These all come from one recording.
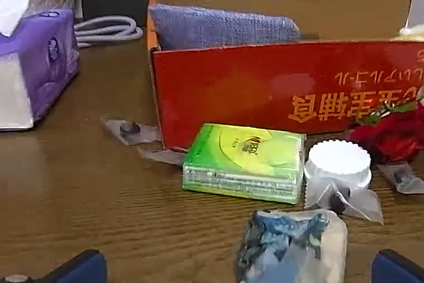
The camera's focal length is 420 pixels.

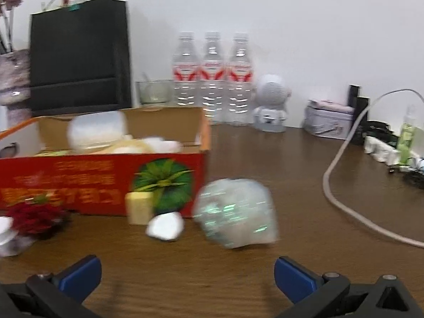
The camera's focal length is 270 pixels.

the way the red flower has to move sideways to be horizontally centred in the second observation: right.
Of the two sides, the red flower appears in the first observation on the right.
